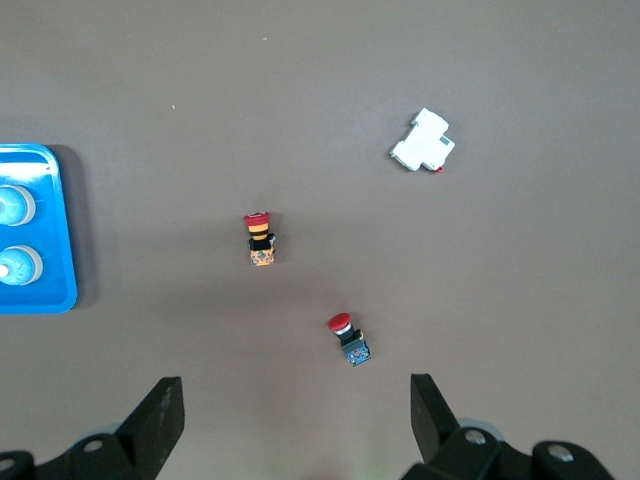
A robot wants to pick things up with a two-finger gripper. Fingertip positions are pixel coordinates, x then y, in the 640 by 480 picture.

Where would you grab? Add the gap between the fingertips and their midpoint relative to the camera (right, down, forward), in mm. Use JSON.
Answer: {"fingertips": [[245, 239], [281, 235]], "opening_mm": 57, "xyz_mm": [-91, -6, 596]}

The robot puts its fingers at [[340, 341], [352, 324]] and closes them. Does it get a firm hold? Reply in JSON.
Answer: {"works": false, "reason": "finger_hits_object"}

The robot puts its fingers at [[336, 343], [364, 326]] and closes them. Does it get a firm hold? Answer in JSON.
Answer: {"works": true}

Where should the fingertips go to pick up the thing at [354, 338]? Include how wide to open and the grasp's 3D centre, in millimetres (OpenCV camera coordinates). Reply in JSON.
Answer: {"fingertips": [[335, 343], [367, 327]], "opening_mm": 58, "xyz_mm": [46, 151, 619]}

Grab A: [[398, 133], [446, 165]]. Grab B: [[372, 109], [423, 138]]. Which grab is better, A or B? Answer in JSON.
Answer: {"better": "A", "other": "finger_hits_object"}

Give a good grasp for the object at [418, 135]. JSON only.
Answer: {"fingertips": [[396, 133], [448, 165]]}

